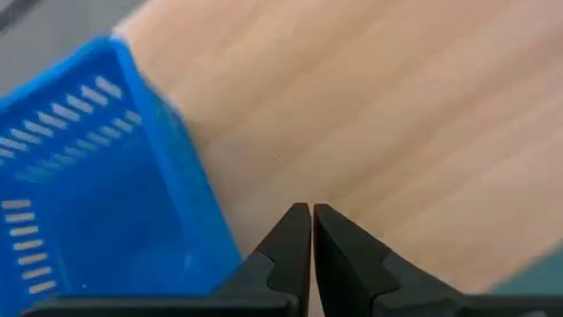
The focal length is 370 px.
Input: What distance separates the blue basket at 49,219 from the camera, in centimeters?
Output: That's 19.7 cm.
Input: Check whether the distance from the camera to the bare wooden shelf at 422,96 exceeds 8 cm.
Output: Yes.
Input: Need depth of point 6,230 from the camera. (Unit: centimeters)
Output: 18.2 cm, roughly.
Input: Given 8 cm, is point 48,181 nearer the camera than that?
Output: No.
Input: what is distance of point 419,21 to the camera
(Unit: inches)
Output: The camera is 6.5 in from point 419,21.
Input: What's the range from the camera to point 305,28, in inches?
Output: About 6.9 in from the camera.
